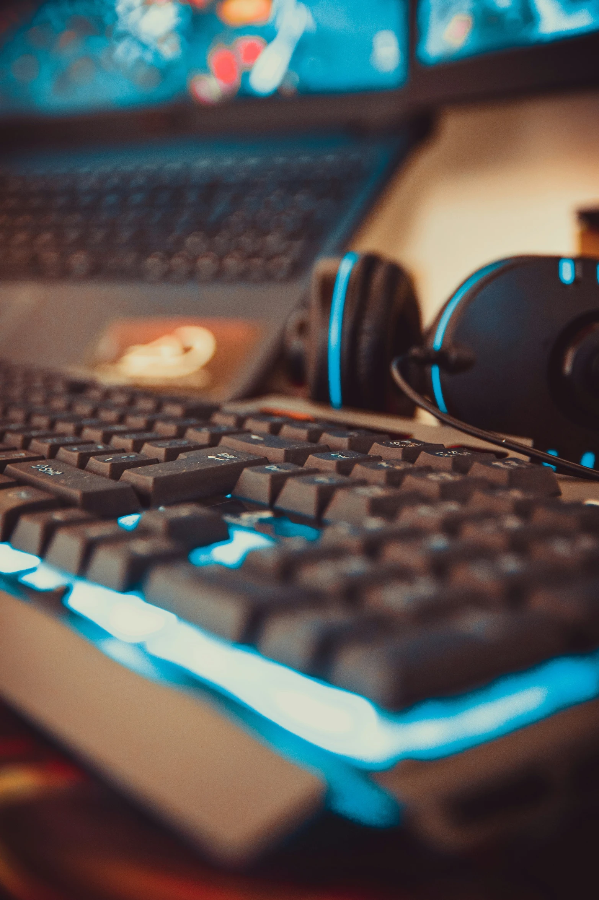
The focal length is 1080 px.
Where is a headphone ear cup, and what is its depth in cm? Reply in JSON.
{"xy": [363, 331], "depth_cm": 62.5}
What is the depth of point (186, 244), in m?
0.853
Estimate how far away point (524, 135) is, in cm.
83.7
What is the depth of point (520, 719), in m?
0.321
